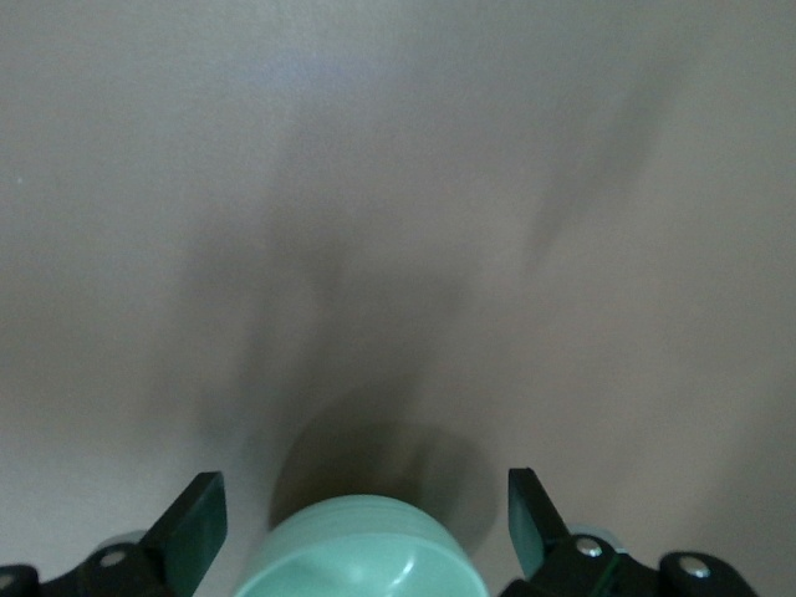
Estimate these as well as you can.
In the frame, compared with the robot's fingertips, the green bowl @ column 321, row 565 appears lower.
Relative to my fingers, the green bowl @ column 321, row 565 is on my left.
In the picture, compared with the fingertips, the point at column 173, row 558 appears lower.
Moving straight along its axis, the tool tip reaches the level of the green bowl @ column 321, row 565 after 8.4 cm.
